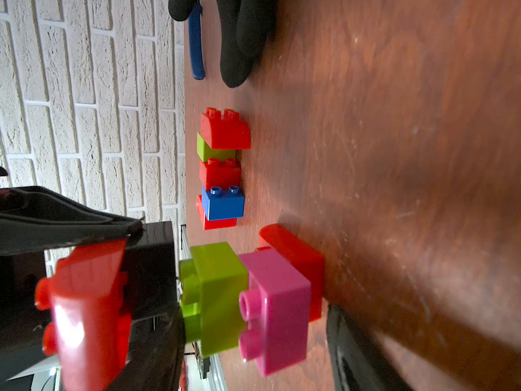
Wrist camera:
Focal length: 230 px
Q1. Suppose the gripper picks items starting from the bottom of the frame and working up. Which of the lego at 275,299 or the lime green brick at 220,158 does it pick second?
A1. The lime green brick.

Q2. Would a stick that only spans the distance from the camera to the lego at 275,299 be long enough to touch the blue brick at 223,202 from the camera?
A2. No.

